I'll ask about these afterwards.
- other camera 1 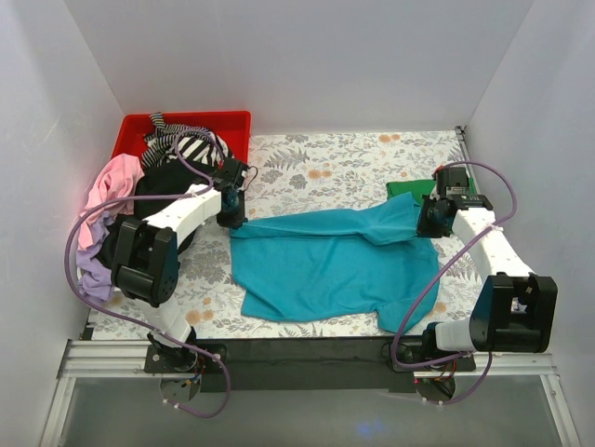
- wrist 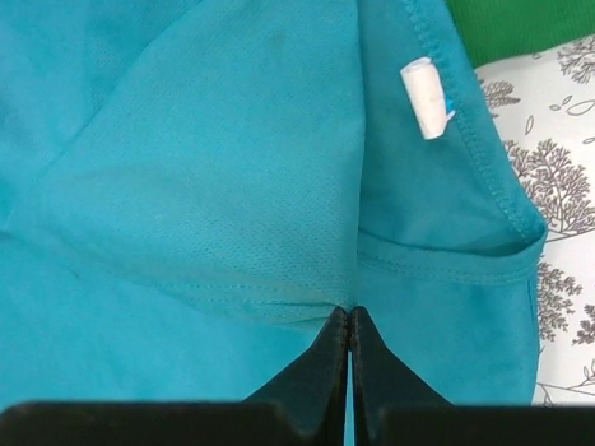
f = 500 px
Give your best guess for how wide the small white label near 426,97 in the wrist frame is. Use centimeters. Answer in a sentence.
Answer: The span of the small white label near 426,97 in the wrist frame from edge to edge is 1.2 centimeters.
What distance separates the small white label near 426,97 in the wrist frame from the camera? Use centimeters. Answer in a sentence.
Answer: Relative to the camera, the small white label near 426,97 in the wrist frame sits at a depth of 17.6 centimeters.
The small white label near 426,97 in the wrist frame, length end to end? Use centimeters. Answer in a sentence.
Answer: The length of the small white label near 426,97 in the wrist frame is about 2.8 centimeters.
